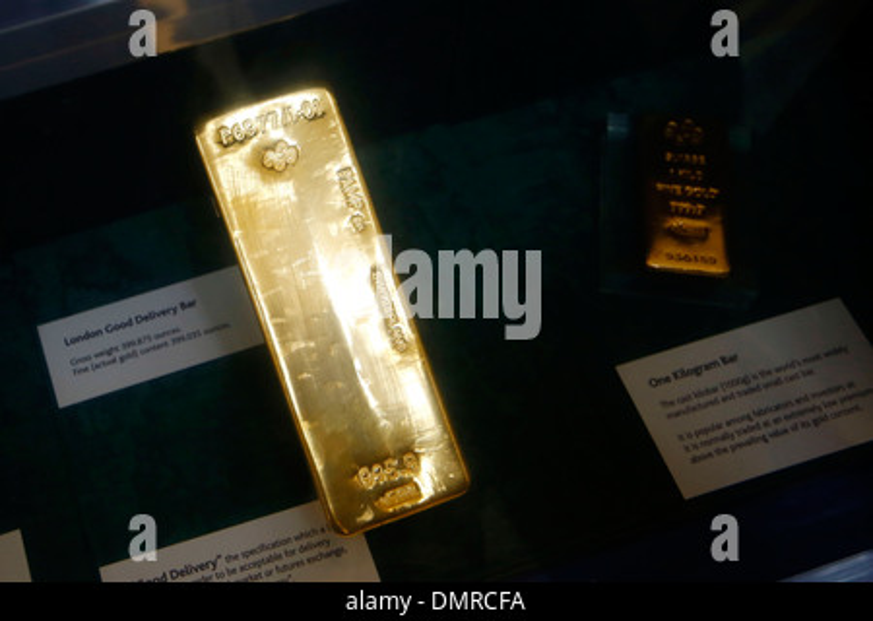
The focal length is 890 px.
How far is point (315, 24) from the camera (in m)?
0.45
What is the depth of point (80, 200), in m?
0.52
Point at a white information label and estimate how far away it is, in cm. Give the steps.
Location: (258, 554)
Endpoints: (101, 567), (367, 546)
Apparent size = √((367 - 101)² + (567 - 546)²) = 267 px
True size ≈ 15.0 cm
Distance from the camera = focal length · true size / apparent size = 890 · 15.0 / 267 = 50.0 cm
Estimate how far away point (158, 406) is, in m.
0.52
